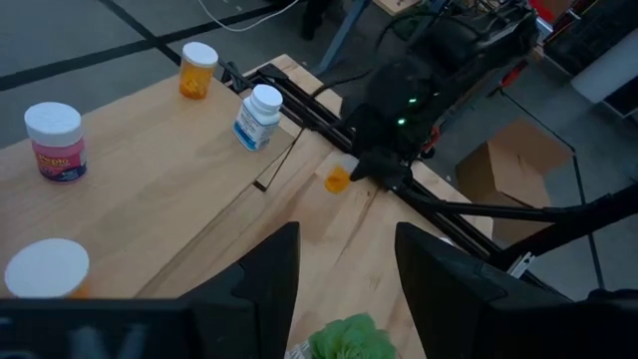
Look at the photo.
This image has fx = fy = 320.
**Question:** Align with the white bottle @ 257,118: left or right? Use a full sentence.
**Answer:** To grasp the white bottle @ 257,118, the jaws have to slide left.

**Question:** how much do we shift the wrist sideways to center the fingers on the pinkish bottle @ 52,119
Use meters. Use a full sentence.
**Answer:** In the left-right direction, the pinkish bottle @ 52,119 is displaced from the claw by 0.24 m to the left.

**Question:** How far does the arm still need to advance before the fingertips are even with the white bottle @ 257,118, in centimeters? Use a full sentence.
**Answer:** The approach-axis offset between the TCP and the white bottle @ 257,118 is 32 cm.

